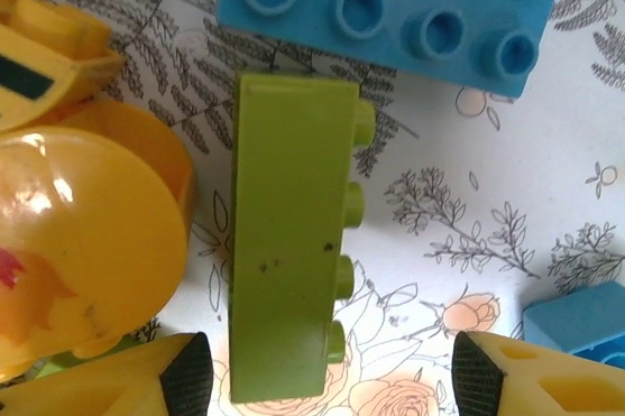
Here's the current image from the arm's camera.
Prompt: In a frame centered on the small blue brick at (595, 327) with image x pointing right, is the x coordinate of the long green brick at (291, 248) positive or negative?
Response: Negative

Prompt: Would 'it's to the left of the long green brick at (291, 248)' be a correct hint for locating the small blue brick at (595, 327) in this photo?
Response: No

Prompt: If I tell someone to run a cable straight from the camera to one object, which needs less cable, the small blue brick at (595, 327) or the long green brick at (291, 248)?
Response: The long green brick

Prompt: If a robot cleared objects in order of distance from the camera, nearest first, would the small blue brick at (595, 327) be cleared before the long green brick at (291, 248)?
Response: No

